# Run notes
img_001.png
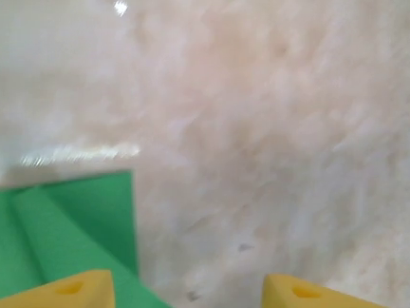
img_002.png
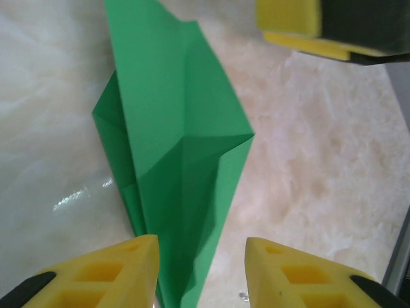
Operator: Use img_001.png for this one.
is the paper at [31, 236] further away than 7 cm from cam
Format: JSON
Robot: {"value": true}
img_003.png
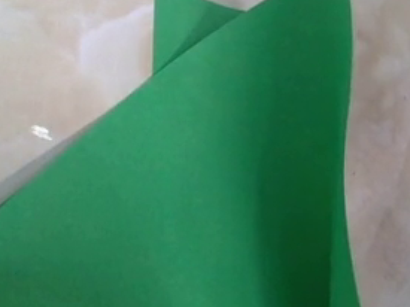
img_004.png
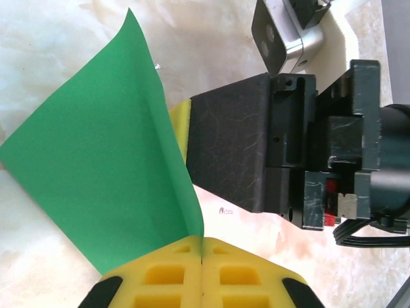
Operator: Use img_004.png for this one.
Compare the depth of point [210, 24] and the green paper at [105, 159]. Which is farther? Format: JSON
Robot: {"value": "point [210, 24]"}
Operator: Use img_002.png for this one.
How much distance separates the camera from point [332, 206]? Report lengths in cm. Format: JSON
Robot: {"value_cm": 26.1}
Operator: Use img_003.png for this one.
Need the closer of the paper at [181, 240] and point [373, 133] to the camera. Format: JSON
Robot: {"value": "paper at [181, 240]"}
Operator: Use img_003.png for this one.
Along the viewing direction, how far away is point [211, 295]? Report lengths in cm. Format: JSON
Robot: {"value_cm": 10.1}
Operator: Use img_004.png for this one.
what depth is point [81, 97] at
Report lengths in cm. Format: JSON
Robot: {"value_cm": 12.9}
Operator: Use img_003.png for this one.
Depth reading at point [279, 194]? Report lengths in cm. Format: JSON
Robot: {"value_cm": 11.8}
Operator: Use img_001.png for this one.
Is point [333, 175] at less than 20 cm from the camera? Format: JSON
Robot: {"value": false}
